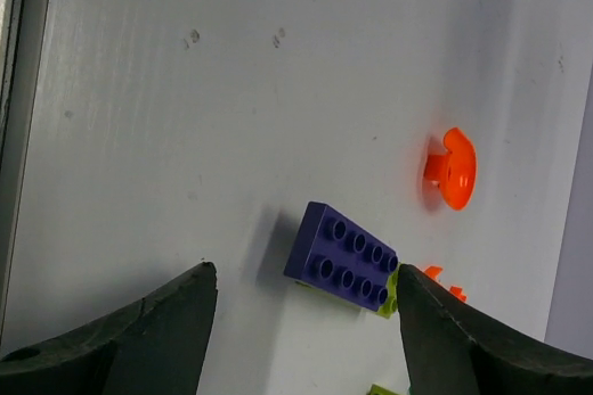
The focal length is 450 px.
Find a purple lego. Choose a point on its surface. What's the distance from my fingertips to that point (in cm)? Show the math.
Where the fingertips would meet: pixel (304, 274), depth ≈ 14.9 cm
Purple lego: pixel (335, 257), depth ≈ 18.2 cm
Forward = object depth - fingertip depth = 18.2 - 14.9 = 3.3 cm
Right of the fingertips ≈ 1.1 cm
Down from the fingertips ≈ -0.3 cm
Distance = sqrt(forward^2 + right^2 + down^2) = sqrt(3.3^2 + 1.1^2 + (-0.3)^2) = 3.5 cm
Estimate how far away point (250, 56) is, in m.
0.17
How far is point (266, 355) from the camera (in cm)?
20.1
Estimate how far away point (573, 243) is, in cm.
65.4
